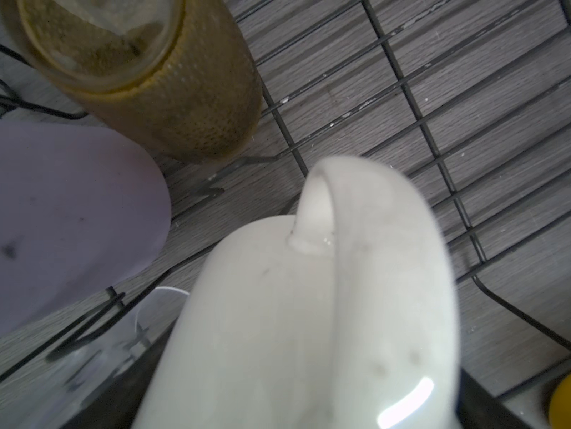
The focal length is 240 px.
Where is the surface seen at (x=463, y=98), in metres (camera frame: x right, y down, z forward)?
(0.125, -0.076, 0.161)

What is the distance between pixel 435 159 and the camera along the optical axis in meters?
0.166

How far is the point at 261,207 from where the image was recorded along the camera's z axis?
0.172 meters

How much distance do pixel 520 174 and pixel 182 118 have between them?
22.4cm

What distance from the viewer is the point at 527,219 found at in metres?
0.174

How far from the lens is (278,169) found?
168 mm

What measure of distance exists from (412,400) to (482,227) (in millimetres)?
173

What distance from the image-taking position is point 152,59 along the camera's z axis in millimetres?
66

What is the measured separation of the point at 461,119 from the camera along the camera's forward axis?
16.3cm

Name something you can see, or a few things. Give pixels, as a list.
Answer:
- lilac tumbler [33,230]
- olive glass [162,96]
- cream mug [311,316]

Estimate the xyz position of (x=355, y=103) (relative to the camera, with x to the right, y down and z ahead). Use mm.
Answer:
(49, -72, 162)

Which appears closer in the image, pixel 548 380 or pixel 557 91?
pixel 557 91

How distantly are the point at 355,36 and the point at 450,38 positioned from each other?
0.215 ft

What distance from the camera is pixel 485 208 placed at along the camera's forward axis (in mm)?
172

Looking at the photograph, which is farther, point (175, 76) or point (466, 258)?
point (466, 258)

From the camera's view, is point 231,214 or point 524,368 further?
point 524,368

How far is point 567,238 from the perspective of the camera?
17.7 cm

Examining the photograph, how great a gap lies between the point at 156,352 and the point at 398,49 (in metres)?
0.204
